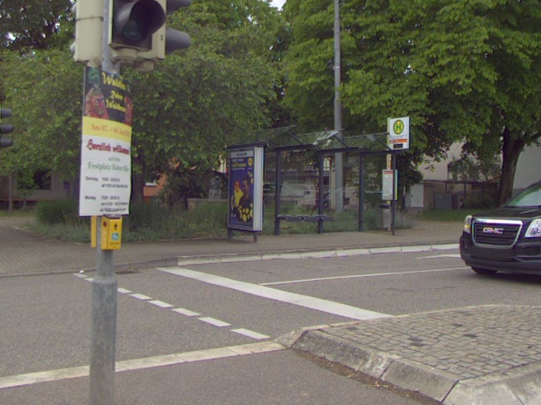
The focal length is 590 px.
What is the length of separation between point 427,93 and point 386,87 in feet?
10.8

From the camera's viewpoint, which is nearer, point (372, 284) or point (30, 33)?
point (372, 284)

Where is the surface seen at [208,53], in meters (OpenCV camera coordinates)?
(-1.42, -3.29, 13.37)

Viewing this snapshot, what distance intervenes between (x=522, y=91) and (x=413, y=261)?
14858 millimetres

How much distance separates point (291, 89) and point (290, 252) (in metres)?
12.7

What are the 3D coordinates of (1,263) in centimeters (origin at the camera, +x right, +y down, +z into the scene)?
(-509, 112, 1071)

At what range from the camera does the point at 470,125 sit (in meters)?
22.1

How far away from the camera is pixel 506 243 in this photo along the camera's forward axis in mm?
9793

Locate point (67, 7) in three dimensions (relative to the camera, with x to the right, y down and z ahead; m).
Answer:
(-1.30, -1.21, 3.62)

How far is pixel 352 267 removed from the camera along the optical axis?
1082cm

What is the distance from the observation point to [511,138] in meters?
30.8

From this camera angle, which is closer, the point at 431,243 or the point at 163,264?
the point at 163,264

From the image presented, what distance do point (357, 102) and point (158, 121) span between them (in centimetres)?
879

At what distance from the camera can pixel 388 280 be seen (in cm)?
931

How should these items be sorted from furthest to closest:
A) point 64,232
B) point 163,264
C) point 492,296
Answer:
point 64,232, point 163,264, point 492,296

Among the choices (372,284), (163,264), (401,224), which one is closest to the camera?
(372,284)

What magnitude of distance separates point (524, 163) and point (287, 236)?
26530 millimetres

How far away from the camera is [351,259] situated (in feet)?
40.3

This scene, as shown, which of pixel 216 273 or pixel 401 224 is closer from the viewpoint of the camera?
pixel 216 273

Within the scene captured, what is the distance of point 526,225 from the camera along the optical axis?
9.78m

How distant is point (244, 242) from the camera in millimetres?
13854

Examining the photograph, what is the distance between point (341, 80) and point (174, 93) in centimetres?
867

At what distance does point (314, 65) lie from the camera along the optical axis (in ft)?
73.8
